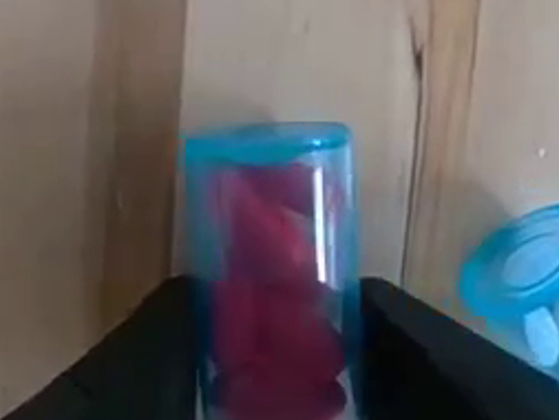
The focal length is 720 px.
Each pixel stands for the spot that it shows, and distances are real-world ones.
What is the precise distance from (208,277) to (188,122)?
0.024 meters

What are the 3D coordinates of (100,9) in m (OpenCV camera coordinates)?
(-0.025, -0.028, 0.097)

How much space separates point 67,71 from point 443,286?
0.218ft

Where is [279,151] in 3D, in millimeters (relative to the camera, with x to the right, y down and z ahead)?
(0, -7, 90)

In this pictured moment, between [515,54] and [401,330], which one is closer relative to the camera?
[401,330]

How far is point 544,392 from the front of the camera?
0.072 m

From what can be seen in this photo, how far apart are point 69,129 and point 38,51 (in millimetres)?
12

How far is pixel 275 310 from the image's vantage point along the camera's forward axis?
91mm

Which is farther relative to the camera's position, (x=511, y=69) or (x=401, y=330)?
(x=511, y=69)

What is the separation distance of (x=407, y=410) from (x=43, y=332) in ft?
0.180

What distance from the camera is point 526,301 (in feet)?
0.366

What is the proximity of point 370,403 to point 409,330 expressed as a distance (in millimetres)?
17

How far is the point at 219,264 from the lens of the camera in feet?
0.301

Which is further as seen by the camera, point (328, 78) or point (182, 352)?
point (328, 78)

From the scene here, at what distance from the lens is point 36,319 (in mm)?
105

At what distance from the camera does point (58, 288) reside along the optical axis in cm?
10.5

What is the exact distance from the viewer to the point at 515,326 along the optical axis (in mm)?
114

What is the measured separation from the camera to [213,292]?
93 millimetres

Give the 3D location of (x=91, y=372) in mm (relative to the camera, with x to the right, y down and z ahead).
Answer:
(-19, 17, 73)

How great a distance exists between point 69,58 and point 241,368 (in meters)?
0.048

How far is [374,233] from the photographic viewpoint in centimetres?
11.2
